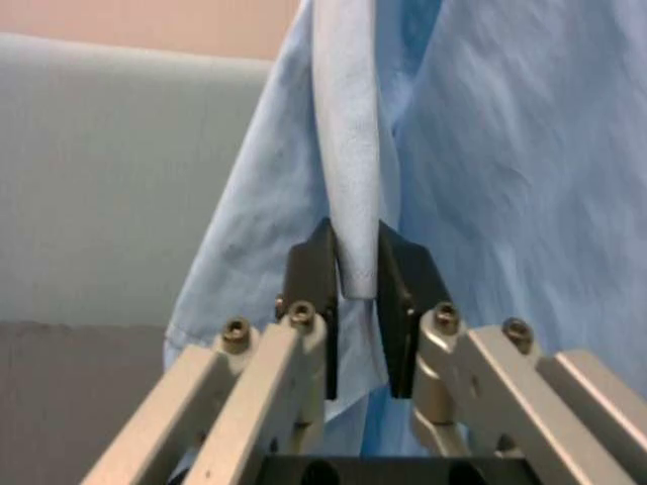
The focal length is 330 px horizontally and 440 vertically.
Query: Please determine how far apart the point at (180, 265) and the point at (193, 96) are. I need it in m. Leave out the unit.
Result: 0.220
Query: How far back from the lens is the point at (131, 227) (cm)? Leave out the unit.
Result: 56.1
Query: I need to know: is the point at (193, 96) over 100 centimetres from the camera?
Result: No.
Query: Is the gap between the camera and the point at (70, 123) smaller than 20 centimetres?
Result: No.
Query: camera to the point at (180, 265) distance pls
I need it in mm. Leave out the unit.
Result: 581
